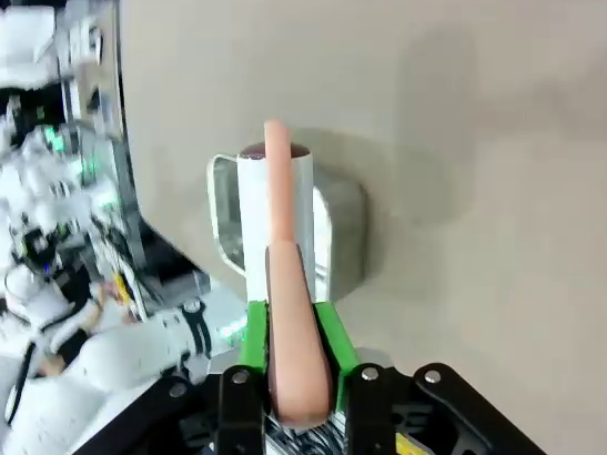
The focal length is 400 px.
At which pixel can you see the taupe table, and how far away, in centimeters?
(468, 73), 23.4 centimeters

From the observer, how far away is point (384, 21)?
10.61 inches

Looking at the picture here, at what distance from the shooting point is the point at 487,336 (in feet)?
0.897

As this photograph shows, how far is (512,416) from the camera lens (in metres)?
0.268

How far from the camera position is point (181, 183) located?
2.109 ft

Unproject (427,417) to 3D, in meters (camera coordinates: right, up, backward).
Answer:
(0.034, -0.052, -0.099)

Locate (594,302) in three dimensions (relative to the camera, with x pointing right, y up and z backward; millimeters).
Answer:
(182, -47, -202)

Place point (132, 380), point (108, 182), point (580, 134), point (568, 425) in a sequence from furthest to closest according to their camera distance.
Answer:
point (108, 182) > point (132, 380) > point (568, 425) > point (580, 134)

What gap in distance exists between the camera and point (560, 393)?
0.230 meters

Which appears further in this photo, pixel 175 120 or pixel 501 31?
pixel 175 120

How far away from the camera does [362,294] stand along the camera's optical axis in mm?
373

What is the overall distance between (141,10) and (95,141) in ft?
4.661

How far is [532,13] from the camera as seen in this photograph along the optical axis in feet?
0.614

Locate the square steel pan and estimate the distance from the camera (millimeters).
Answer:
[345, 229], 316 millimeters

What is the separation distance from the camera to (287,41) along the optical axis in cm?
35.5

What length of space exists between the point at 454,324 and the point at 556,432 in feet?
0.411

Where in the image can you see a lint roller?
(276, 200)

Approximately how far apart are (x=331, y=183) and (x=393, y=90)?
3.57 inches

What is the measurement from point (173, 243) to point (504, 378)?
0.635 m

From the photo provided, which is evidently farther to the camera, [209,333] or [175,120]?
[209,333]
